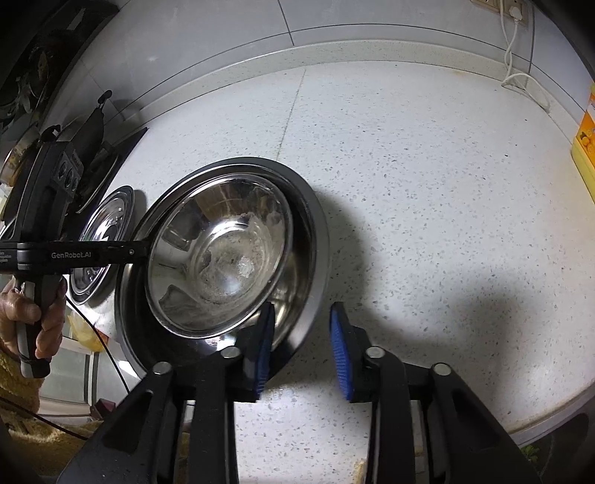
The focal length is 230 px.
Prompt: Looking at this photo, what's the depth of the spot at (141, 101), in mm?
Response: 442 millimeters

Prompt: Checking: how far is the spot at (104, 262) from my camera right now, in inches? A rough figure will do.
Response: 5 inches

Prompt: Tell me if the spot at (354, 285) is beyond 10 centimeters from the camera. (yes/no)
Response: yes

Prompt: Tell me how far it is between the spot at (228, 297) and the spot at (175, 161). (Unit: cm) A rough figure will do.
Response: 26 centimeters

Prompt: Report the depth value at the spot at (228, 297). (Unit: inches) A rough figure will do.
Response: 7 inches

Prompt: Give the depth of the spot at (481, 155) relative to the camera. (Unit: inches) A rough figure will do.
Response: 7 inches

